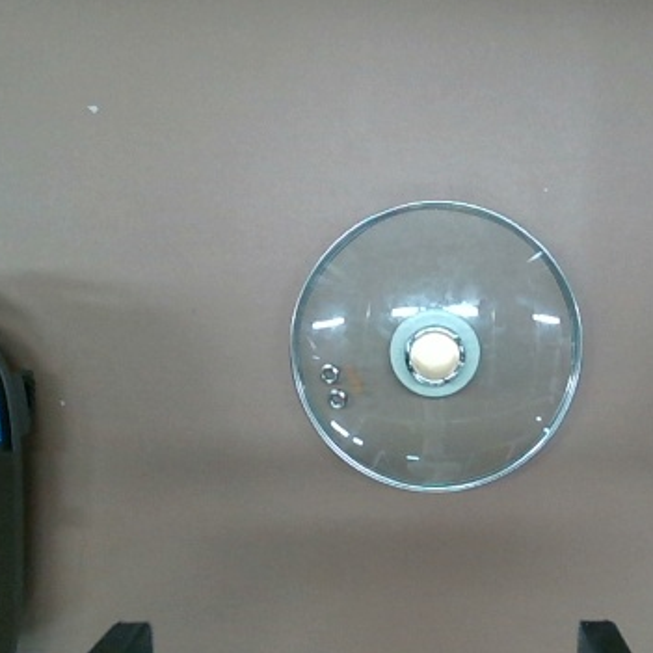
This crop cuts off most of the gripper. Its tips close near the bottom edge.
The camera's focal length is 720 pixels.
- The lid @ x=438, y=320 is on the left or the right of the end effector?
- Confirmed: right.
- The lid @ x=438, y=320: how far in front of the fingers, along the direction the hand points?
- Roughly 0.433m.
